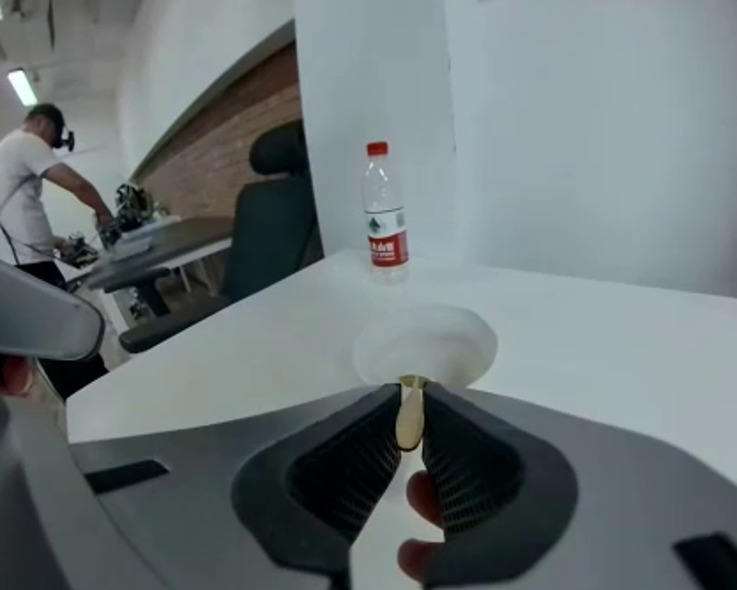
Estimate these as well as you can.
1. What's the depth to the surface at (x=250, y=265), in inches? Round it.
35 inches
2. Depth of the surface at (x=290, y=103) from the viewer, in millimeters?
808 millimeters
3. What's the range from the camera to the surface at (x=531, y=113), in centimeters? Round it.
39 centimeters
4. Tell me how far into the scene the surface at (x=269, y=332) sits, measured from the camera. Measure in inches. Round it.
14 inches
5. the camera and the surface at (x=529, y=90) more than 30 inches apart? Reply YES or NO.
NO
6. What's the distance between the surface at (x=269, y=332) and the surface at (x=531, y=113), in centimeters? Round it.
61 centimeters
